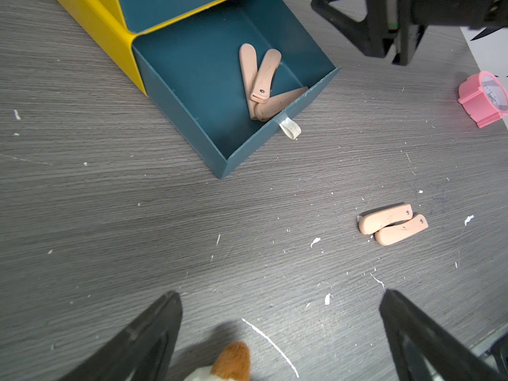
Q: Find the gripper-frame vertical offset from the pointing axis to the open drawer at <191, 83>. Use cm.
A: up 7.4 cm
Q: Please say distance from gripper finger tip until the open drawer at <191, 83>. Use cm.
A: 24.9 cm
